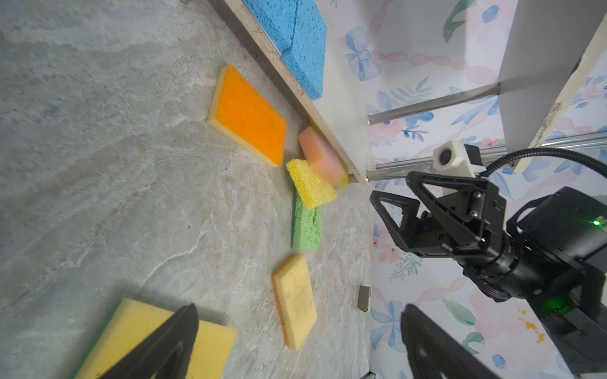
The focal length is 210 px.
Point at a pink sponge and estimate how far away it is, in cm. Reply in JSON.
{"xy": [321, 157], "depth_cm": 35.9}
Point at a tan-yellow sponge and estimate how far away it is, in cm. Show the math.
Location: (317, 191)
Opposite edges: (300, 160), (322, 203)
Apparent size = sqrt((322 - 300)^2 + (203 - 160)^2) = 48 px
Real size ≈ 7.5 cm
Distance from the camera = focal length * real size / apparent size = 210 * 7.5 / 48 = 32.8 cm
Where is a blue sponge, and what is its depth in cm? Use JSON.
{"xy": [304, 57], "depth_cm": 26.5}
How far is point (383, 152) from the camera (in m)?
0.89
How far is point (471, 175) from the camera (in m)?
0.26
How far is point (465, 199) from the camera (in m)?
0.22
